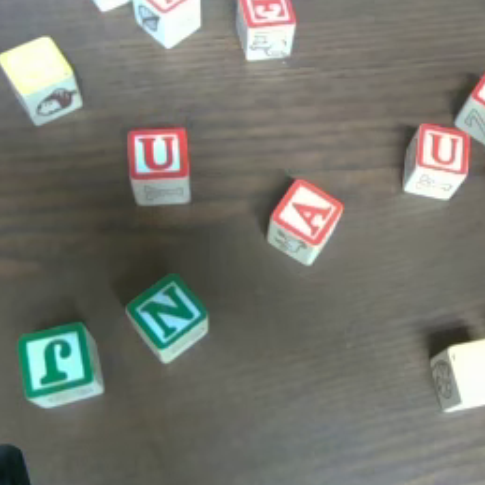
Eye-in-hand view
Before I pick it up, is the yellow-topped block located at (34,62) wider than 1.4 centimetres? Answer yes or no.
yes
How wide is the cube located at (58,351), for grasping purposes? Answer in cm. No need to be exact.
3 centimetres
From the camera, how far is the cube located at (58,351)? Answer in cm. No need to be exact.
27 centimetres
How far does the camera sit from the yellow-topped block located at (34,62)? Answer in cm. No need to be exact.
32 centimetres
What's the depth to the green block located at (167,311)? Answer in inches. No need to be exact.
11 inches
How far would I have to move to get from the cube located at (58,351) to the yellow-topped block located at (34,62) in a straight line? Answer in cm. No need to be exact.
16 centimetres
